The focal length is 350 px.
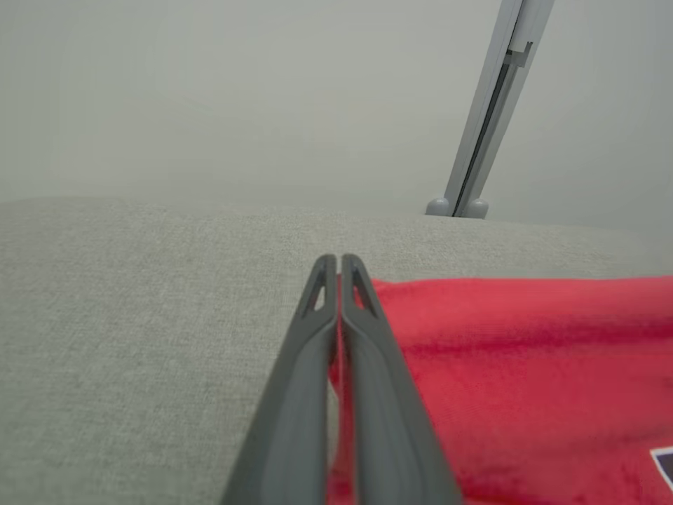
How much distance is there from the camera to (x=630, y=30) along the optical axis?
17.90 inches

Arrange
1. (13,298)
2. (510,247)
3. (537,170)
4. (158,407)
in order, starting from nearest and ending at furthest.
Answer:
1. (158,407)
2. (13,298)
3. (510,247)
4. (537,170)

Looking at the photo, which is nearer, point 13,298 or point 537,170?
point 13,298

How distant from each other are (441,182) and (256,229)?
40.8 centimetres

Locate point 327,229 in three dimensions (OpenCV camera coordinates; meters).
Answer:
(-0.008, -0.019, 0.290)

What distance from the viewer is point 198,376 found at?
0.167 meters

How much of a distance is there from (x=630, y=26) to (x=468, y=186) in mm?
320

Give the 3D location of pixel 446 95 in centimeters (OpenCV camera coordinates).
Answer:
(16.5, -23.7, 50.6)

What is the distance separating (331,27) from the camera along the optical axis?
0.448 meters

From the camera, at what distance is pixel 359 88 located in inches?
19.52

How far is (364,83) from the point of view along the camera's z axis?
1.612 ft

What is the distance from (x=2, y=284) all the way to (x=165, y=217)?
11.5 centimetres

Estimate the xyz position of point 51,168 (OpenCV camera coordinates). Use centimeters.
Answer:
(-46.7, -13.7, 55.7)

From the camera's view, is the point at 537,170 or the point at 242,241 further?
the point at 537,170

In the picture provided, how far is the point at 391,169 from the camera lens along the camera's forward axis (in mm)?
572

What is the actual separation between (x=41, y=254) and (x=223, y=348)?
166mm

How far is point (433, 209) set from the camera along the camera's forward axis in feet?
2.030

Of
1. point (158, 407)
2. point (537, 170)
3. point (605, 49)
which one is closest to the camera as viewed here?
point (158, 407)

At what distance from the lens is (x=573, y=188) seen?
60.3 cm

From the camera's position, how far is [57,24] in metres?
0.432

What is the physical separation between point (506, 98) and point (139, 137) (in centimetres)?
57.3

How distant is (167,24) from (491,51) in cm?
44.6

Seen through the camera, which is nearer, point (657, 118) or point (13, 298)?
point (13, 298)
